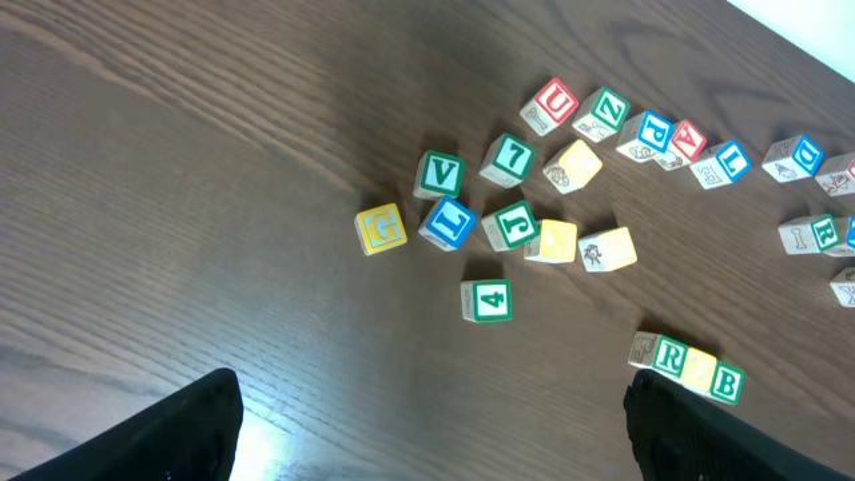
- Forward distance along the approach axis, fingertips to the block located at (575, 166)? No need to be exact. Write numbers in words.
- twenty-seven centimetres
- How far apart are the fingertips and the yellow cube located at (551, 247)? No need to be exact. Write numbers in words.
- twenty-six centimetres
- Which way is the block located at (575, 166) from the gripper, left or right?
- right
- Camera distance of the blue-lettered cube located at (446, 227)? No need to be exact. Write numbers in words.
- thirty-two centimetres
